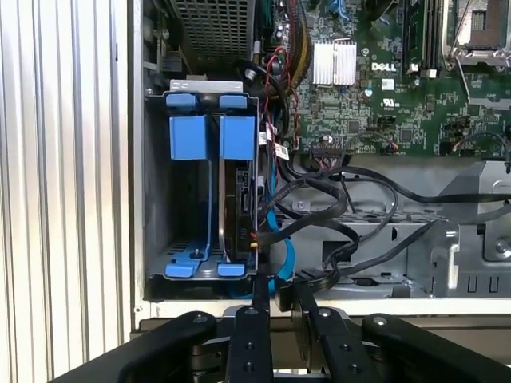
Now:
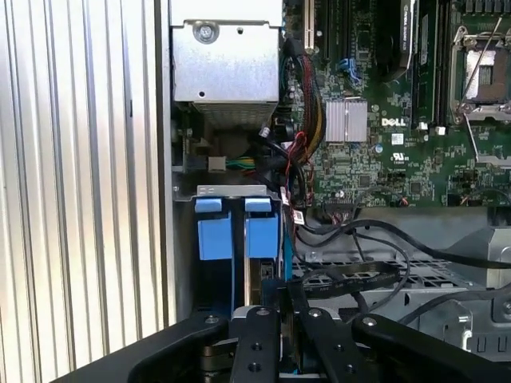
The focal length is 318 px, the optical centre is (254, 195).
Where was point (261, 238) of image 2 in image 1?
[236, 138]
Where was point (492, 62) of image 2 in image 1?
[485, 8]
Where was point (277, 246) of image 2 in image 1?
[253, 150]
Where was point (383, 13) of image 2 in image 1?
out of view
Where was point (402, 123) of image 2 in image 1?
[392, 68]
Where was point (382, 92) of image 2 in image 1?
[372, 35]
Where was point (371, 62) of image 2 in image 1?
[361, 5]
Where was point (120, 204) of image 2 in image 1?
[102, 147]
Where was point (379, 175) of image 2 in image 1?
[369, 121]
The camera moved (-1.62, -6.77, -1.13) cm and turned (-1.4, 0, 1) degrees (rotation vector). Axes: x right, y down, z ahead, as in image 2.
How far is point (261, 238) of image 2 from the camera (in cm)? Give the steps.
In image 1: (236, 138)
Lens distortion: small
With the camera's turn undone = (236, 138) rotated by (1.4, 0, -1) degrees = (235, 130)
Parallax in y = 130 - 238 = -108 px
Pixels from centre = 130 - 195 = -65 px
Depth = (focal length × move down - pixels from centre × move ahead) / parallax = (318 × (-6.77) - (-65) × (-1.13)) / (-108) = (-2152.86 - 73.45) / (-108) = -2226.31 / (-108) = 20.6 cm
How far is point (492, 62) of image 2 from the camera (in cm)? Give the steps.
In image 1: (485, 8)
Lens distortion: small
With the camera's turn undone = (485, 8) rotated by (1.4, 0, -1) degrees = (485, -7)
Parallax in y = -7 - 62 = -69 px
Pixels from centre = -7 - 195 = -202 px
Depth = (focal length × move down - pixels from centre × move ahead) / parallax = (318 × (-6.77) - (-202) × (-1.13)) / (-69) = (-2152.86 - 228.26) / (-69) = -2381.12 / (-69) = 34.5 cm
